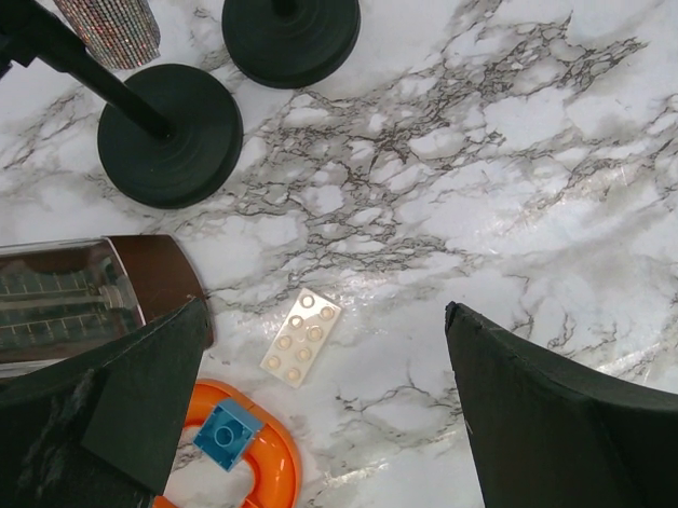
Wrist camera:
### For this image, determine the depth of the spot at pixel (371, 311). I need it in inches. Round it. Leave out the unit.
12

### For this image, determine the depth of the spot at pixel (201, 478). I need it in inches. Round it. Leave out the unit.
12

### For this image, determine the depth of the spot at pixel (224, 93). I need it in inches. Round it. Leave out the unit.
13

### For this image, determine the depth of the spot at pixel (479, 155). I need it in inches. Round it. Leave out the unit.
12

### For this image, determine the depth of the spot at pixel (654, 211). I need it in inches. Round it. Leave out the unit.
11

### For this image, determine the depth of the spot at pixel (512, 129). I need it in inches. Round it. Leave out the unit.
12

